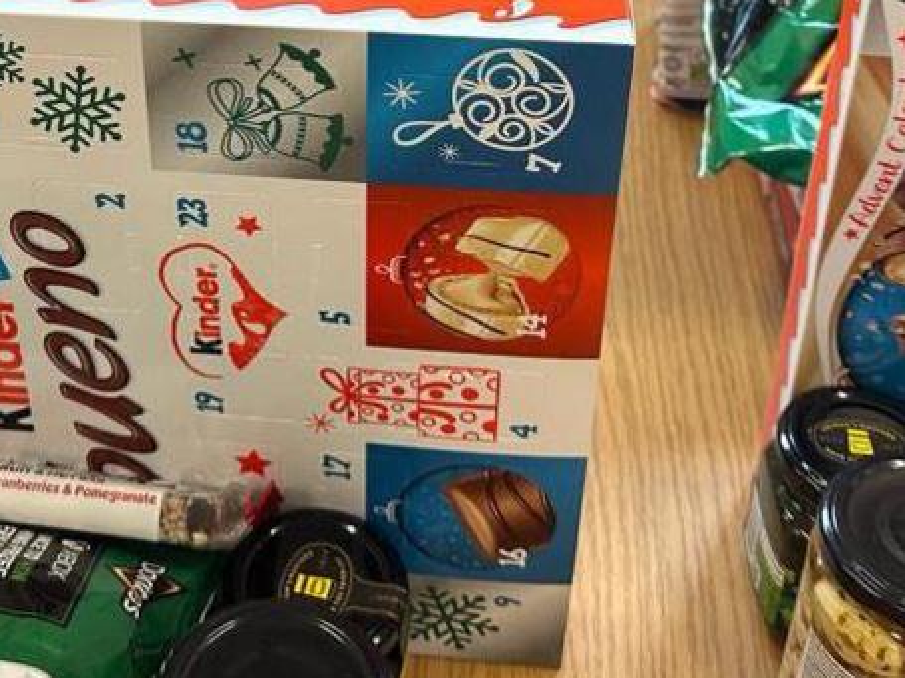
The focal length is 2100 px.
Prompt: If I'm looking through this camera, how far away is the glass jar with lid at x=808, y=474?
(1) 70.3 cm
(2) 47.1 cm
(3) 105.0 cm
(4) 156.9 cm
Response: (1)

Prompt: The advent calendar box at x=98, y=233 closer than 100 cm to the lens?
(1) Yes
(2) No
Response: (1)

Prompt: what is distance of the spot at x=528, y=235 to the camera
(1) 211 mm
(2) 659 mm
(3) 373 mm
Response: (2)

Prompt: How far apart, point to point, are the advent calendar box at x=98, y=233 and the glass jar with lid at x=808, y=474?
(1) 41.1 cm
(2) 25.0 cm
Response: (2)

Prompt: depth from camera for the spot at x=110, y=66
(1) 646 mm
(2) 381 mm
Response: (1)

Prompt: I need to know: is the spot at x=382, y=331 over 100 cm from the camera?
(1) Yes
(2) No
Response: (2)

